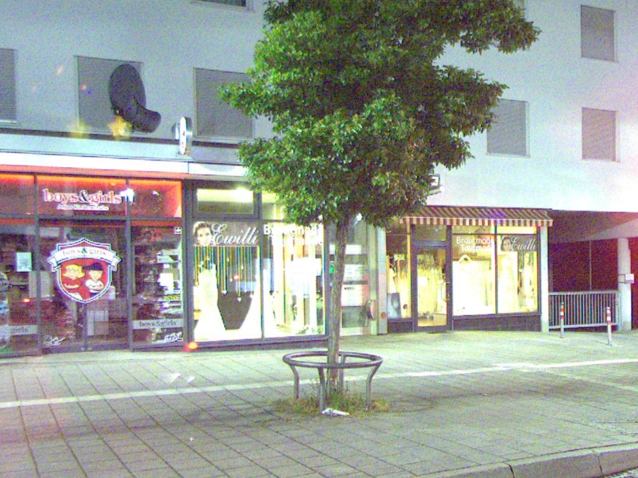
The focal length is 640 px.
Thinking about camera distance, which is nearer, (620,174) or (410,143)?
(410,143)

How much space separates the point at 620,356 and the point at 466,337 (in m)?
3.64

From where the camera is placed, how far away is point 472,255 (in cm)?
1974

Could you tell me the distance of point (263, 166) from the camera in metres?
6.90

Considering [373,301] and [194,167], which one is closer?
[194,167]

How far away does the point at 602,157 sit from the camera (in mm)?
19078

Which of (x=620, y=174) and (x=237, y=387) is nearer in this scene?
(x=237, y=387)

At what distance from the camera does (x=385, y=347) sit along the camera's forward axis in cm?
1237

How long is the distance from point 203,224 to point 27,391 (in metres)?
4.83

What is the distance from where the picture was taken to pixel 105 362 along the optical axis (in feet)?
32.7

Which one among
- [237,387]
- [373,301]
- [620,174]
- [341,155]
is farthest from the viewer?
[620,174]

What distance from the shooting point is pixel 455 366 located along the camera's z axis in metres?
10.5

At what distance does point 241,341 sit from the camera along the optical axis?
12277 mm

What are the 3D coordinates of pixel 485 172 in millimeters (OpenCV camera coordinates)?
(4611, -1775, 17706)

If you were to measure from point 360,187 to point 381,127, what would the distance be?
2.08 feet

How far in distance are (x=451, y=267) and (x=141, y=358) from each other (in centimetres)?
1137

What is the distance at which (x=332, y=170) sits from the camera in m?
6.59

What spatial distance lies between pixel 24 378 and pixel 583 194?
15.8m

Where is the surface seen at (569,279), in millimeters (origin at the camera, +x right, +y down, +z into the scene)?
(9963, 1538, 24910)

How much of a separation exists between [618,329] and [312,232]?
11045mm

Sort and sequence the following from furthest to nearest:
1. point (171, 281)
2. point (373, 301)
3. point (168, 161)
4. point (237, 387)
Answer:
point (373, 301) > point (171, 281) > point (168, 161) > point (237, 387)

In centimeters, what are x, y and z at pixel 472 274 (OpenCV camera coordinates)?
(478, 105, 1968)

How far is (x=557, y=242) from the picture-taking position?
2389cm
